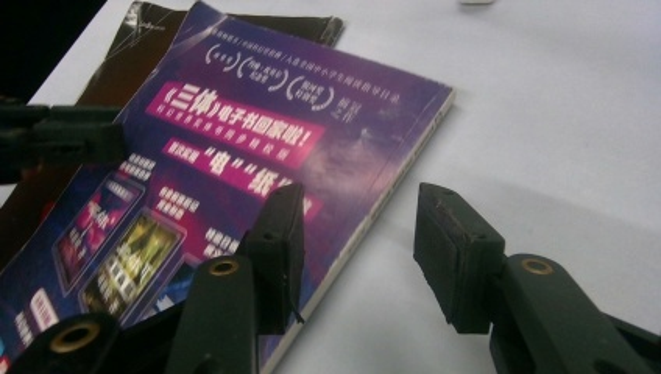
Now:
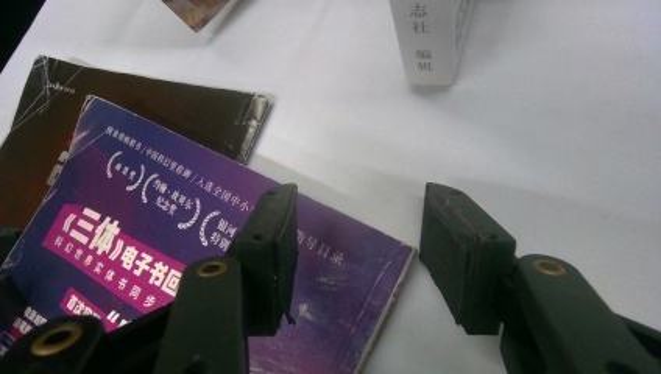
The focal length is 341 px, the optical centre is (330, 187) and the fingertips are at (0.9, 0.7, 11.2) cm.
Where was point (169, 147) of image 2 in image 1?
[263, 39]
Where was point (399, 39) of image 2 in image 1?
out of view
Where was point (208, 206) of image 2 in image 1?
[294, 74]
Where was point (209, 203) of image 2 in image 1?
[296, 72]
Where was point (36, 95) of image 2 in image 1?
[129, 32]
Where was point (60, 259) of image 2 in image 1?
[161, 121]
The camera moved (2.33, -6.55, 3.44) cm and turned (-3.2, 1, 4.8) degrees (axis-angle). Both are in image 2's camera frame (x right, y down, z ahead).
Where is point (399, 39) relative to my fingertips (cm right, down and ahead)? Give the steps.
Same point in image 1: out of view, so can't triangulate
Estimated depth ≈ 10.1 cm
Right of the camera = (x - centre x) · depth / focal length = (399 - 330) · 10.1 / 341 = 2.0 cm
Down from the camera = (y - centre y) · depth / focal length = (39 - 187) · 10.1 / 341 = -4.4 cm
From the fingertips = (right, down, depth) - fingertips = (2.0, -4.4, 10.1) - (0.9, 0.7, 11.2) = (1.1, -5.1, -1.1) cm
Would closing now pinch that exact spot? no
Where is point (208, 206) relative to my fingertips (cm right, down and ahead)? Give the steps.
Same point in image 1: (294, 74)
Lens distortion: small
Corrected for the turn = (294, 74) rotated by (3.2, -1, -4.8) degrees = (277, 56)
Disparity in y = 56 - 206 = -150 px
Pixels from centre = 56 - 187 = -131 px
Depth = (focal length · move down - pixels from centre · move ahead) / disparity = (341 · (-6.55) - (-131) · 3.44) / (-150) = (-2233.55 - (-450.64)) / (-150) = -1782.91 / (-150) = 11.9 cm
Right of the camera = (x - centre x) · depth / focal length = (208 - 330) · 11.9 / 341 = -4.3 cm
Down from the camera = (y - centre y) · depth / focal length = (206 - 187) · 11.9 / 341 = 0.7 cm
From the fingertips = (right, down, depth) - fingertips = (-4.3, 0.7, 11.9) - (0.9, 0.7, 11.2) = (-5.2, 0.0, 0.7) cm
Would closing now pinch that exact spot? no
